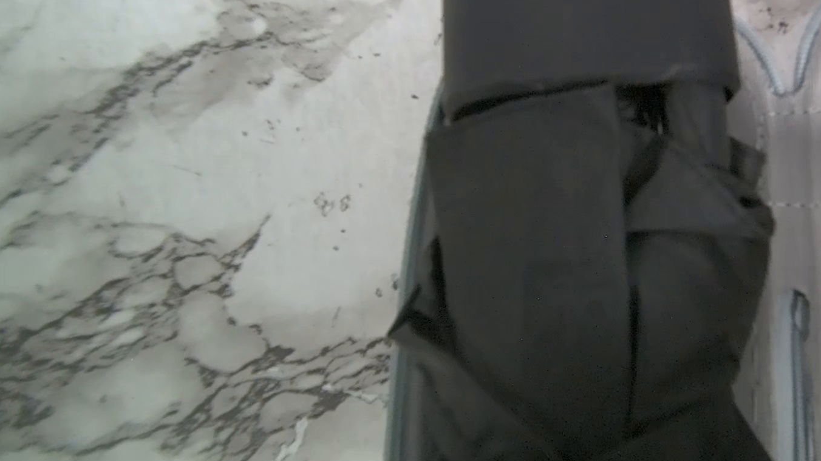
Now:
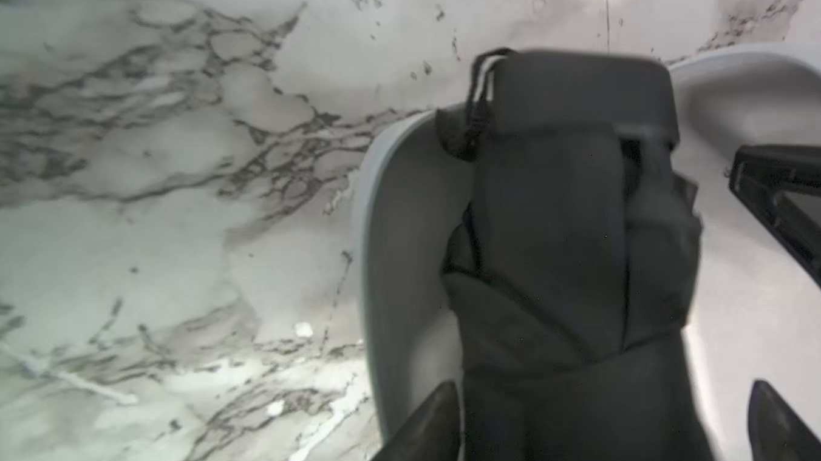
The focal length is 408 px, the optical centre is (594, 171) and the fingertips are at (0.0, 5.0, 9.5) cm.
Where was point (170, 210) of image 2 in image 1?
out of view
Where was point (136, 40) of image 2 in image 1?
[110, 274]
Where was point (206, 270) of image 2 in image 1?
out of view
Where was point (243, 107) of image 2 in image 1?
[196, 343]
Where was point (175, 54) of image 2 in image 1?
[141, 285]
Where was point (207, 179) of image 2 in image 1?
[153, 430]
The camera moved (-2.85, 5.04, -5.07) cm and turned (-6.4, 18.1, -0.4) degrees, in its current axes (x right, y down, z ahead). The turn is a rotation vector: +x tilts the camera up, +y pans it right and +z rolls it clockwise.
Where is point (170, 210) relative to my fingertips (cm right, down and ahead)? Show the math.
Same point in image 1: out of view, so can't triangulate
Depth ≈ 12.0 cm
Right of the camera = (x − centre x) × depth / focal length = (170 − 594) × 12.0 / 408 = -12.5 cm
Down from the camera = (y − centre y) × depth / focal length = (210 − 171) × 12.0 / 408 = 1.1 cm
From the fingertips = (right, down, depth) − fingertips = (-12.5, 1.1, 12.0) − (0.0, 5.0, 9.5) = (-12.5, -3.9, 2.5) cm
Would closing now pinch that exact spot? no
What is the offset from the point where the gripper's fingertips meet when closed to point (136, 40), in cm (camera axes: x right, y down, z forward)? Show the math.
Same point in image 1: (110, 274)
Lens distortion: small
Without the rotation = (110, 274) rotated by (6.4, -18.1, 0.4) degrees = (-382, 274)
Shift in x = -382 − 136 = -518 px
Pixels from centre = -382 − 594 = -976 px
Depth = (focal length × move right − pixels from centre × move ahead) / shift = (408 × (-2.85) − (-976) × (-5.07)) / (-518) = (-1162.8 − 4948.32) / (-518) = -6111.12 / (-518) = 11.8 cm
Right of the camera ≈ -13.3 cm
Down from the camera ≈ -3.6 cm
From the fingertips = (right, down, depth) − fingertips = (-13.3, -3.6, 11.8) − (0.0, 5.0, 9.5) = (-13.3, -8.6, 2.3) cm
Would closing now pinch that exact spot? no
